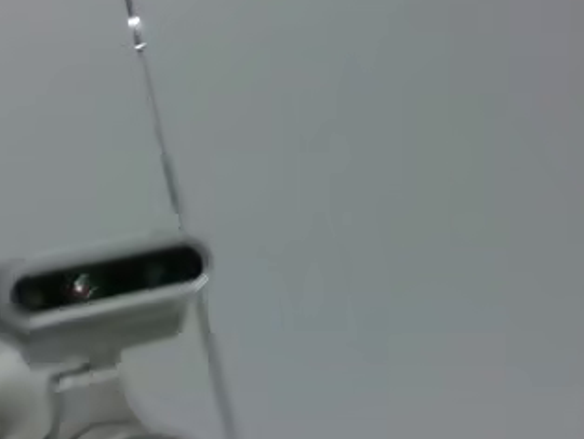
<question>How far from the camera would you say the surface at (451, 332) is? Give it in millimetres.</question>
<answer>About 888 millimetres.</answer>
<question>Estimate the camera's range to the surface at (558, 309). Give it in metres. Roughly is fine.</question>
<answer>Approximately 0.90 metres.</answer>
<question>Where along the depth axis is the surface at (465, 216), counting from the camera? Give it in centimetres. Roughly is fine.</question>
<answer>89 centimetres from the camera.</answer>
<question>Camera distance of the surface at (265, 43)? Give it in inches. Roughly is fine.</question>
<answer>I'd estimate 34 inches.</answer>
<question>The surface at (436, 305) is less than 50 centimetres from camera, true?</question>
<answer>no</answer>
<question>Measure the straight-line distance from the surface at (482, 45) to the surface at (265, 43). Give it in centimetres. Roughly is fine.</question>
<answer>Somewhere around 17 centimetres.</answer>
